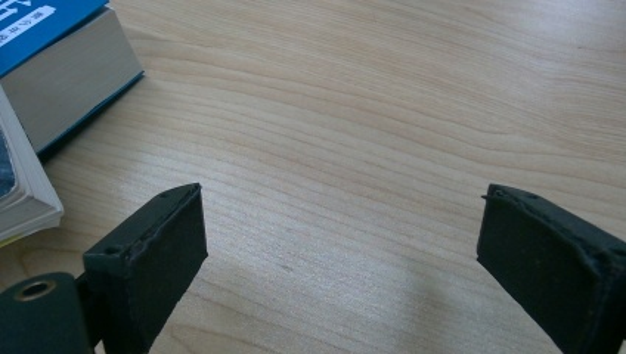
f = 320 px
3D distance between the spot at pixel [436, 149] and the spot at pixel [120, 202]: 5.5 inches
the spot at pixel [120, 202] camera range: 5.2 inches
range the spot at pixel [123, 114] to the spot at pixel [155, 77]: 1.1 inches
